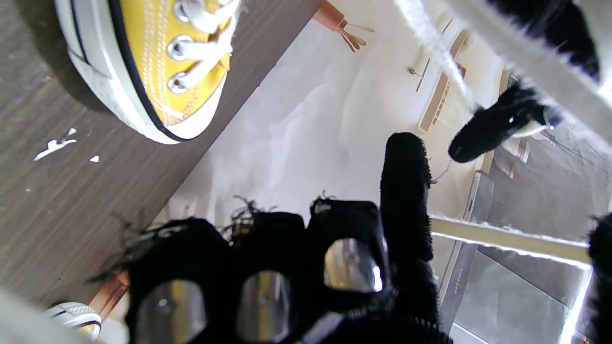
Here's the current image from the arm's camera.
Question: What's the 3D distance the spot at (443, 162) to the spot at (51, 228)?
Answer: ~64.1cm

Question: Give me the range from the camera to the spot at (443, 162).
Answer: ~58.7cm

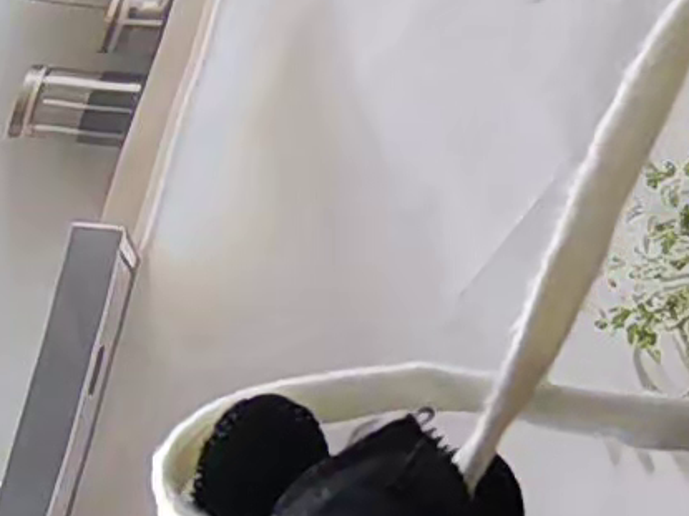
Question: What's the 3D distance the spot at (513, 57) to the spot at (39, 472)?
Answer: ~41.4cm

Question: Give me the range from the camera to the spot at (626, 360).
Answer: ~52.4cm

